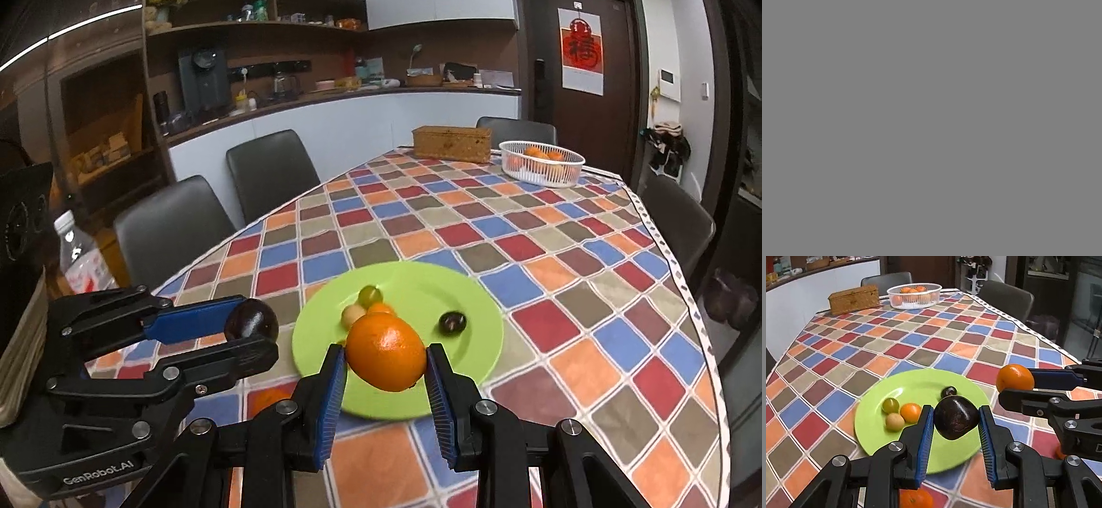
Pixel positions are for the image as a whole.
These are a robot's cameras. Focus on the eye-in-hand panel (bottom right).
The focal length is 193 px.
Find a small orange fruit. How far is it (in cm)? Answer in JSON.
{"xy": [911, 412], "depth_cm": 28.0}
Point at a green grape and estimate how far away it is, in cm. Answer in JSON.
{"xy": [891, 405], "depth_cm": 29.4}
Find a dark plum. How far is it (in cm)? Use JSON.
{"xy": [956, 422], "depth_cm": 11.1}
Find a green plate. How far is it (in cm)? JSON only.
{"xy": [926, 382], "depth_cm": 36.6}
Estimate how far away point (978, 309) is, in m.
0.81
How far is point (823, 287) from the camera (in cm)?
146.1
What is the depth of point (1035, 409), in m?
0.12
